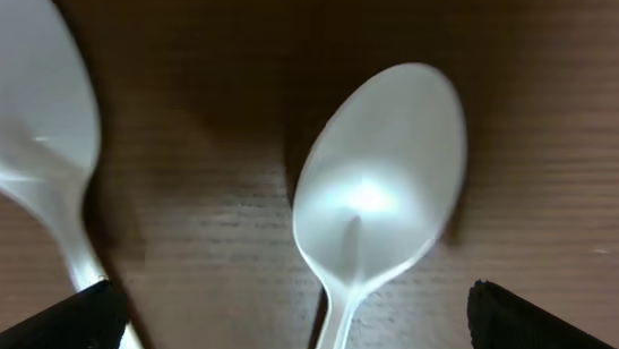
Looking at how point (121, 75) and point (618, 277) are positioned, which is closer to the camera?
point (121, 75)

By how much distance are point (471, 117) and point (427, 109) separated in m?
0.012

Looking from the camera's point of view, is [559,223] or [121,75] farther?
[559,223]

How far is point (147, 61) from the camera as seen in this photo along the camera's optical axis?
82 mm

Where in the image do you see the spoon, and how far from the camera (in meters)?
(380, 182), 0.089 meters

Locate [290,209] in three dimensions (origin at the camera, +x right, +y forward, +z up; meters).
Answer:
(-0.005, 0.100, -0.009)

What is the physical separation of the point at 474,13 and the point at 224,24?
5.5cm

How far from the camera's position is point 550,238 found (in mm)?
110

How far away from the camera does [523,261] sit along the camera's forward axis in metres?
0.113

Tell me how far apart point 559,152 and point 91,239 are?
0.424 ft

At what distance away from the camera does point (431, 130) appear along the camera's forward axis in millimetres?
91

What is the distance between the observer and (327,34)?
82 mm

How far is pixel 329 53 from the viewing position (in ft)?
0.274

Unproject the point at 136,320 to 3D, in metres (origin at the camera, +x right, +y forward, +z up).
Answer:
(-0.056, 0.115, -0.047)

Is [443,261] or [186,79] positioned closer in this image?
[186,79]

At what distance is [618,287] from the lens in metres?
0.119

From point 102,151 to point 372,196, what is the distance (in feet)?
0.225

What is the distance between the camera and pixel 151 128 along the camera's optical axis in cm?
8.8
